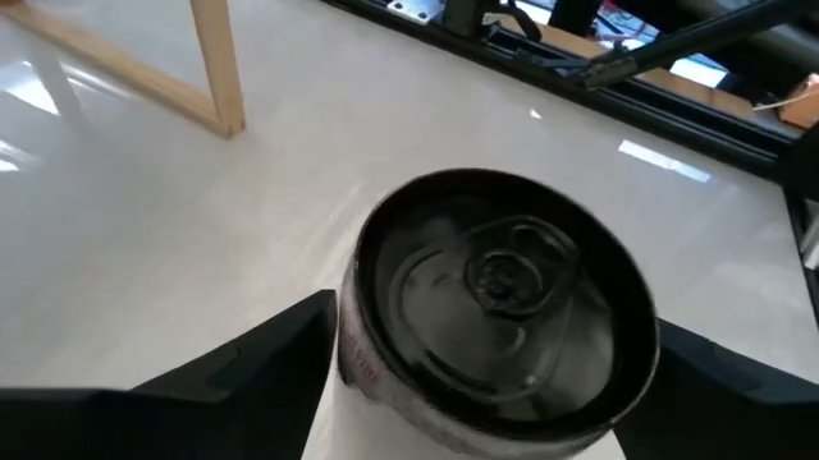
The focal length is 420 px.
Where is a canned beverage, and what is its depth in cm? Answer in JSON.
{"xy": [499, 340], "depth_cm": 7.4}
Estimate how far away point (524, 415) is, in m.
0.068
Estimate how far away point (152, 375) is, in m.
0.197
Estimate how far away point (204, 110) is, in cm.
31.0
